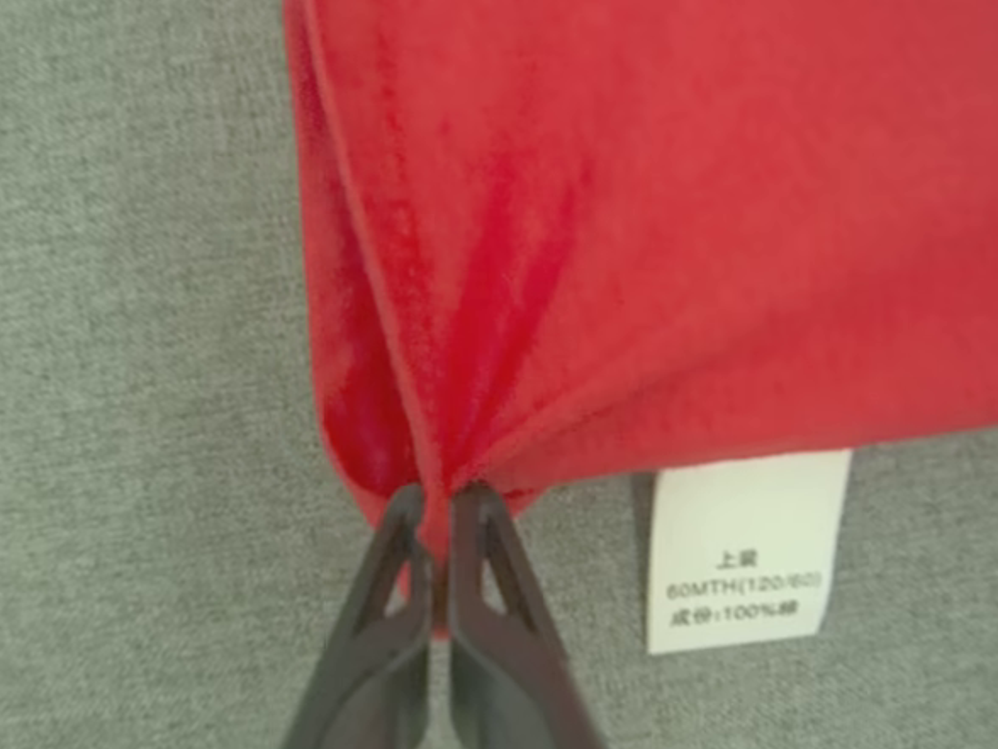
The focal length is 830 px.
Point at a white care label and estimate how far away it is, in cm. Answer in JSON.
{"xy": [747, 515], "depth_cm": 11.9}
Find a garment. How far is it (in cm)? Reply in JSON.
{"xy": [846, 141], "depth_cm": 11.7}
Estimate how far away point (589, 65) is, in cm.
11.9
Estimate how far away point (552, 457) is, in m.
0.114
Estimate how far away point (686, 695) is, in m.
0.121
